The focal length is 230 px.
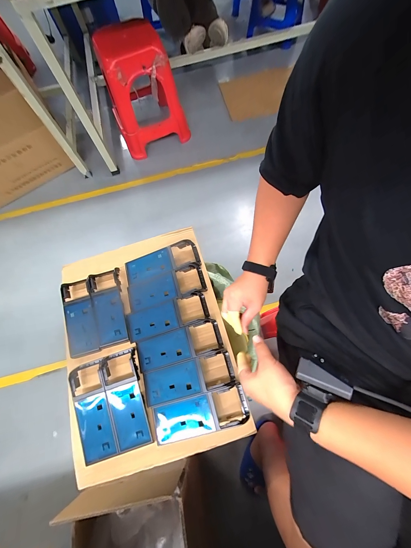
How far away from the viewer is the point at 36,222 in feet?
4.05

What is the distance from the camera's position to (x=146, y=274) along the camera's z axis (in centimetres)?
62.5

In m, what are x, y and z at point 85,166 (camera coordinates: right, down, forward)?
(-0.656, -0.586, 1.255)

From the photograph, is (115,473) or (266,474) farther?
(266,474)

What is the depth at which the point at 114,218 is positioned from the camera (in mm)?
1154

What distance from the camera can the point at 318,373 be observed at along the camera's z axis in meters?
0.31

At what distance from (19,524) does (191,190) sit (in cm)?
147.4

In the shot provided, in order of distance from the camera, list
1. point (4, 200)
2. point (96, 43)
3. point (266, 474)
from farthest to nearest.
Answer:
point (4, 200)
point (96, 43)
point (266, 474)

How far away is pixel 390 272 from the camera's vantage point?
0.24 metres

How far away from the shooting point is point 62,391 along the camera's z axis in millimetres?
953

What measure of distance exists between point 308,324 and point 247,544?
96.9cm

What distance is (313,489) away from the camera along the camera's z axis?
0.38 metres

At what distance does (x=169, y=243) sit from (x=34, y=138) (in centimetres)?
103.4

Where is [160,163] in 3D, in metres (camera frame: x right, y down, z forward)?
(-0.287, -0.698, 1.456)

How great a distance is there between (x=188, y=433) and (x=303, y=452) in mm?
231

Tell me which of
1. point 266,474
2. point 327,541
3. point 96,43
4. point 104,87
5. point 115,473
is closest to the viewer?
point 327,541

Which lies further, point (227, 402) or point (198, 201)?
point (198, 201)

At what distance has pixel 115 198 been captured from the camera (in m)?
1.19

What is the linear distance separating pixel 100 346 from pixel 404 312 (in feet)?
1.97

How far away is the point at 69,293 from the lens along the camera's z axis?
0.64 meters

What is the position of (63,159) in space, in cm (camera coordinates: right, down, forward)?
(-79.8, -64.0, 128.8)

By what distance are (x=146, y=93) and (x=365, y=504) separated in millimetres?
1967
